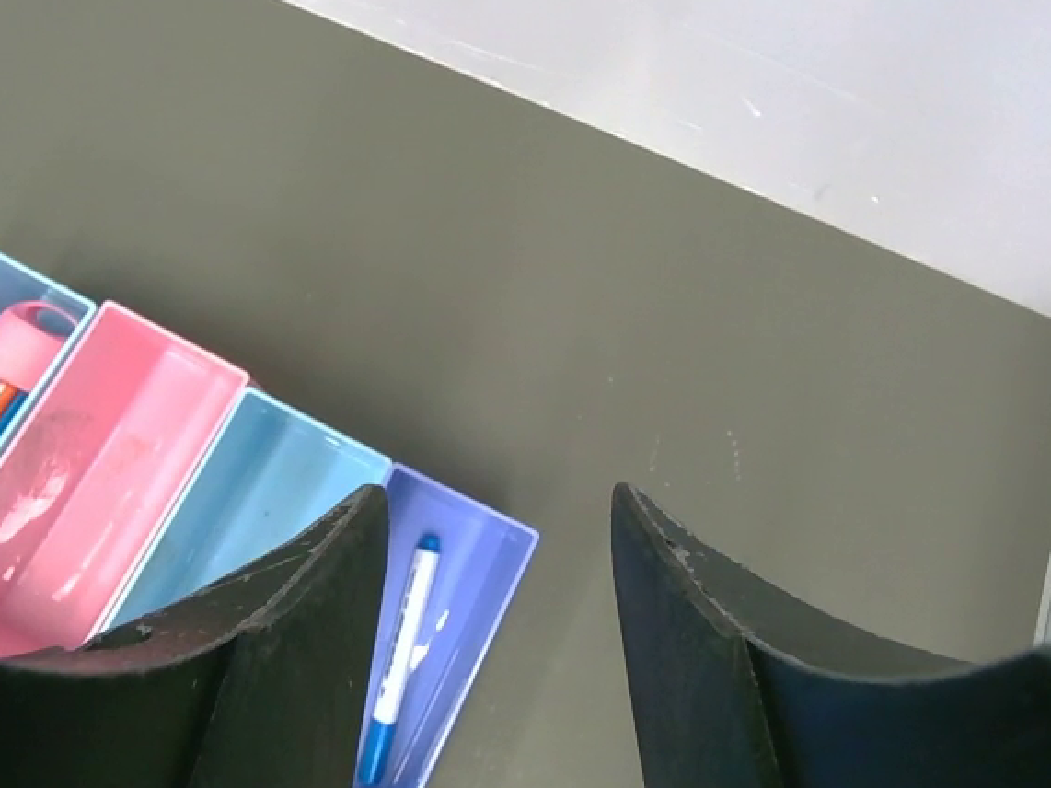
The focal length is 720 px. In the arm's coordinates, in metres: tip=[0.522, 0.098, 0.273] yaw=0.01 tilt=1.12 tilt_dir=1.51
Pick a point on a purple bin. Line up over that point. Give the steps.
Purple bin: at (486, 551)
Where the gripper would land: (442, 548)
Offset right in the image ≈ 0.024 m
Offset up in the image ≈ -0.002 m
Image right, in the arm's axes = (cos(yaw), sin(yaw)) = (cos(0.01), sin(0.01)) = (1.000, 0.010)
Image up, in the arm's axes = (-sin(yaw), cos(yaw)) = (-0.010, 1.000)
Move = offset right · image right + offset up · image up = 0.024 · (1.000, 0.010) + (-0.002) · (-0.010, 1.000) = (0.024, -0.002) m
New position = tip + move = (0.522, 0.098) + (0.024, -0.002) = (0.546, 0.096) m
Distance to move = √(0.024² + (-0.002)²) = 0.024 m
Lined up already (within 0.02 m)? 0.024 ≥ 0.02, so no
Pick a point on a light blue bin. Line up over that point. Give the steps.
Light blue bin: at (278, 468)
Where the gripper would land: (442, 548)
Offset right in the image ≈ -0.088 m
Offset up in the image ≈ 0.040 m
Image right, in the arm's axes = (cos(yaw), sin(yaw)) = (cos(0.01), sin(0.01)) = (1.000, 0.010)
Image up, in the arm's axes = (-sin(yaw), cos(yaw)) = (-0.010, 1.000)
Move = offset right · image right + offset up · image up = -0.088 · (1.000, 0.010) + 0.040 · (-0.010, 1.000) = (-0.088, 0.039) m
New position = tip + move = (0.522, 0.098) + (-0.088, 0.039) = (0.434, 0.137) m
Distance to move = √((-0.088)² + 0.039²) = 0.096 m
Lined up already (within 0.02 m)? 0.096 ≥ 0.02, so no
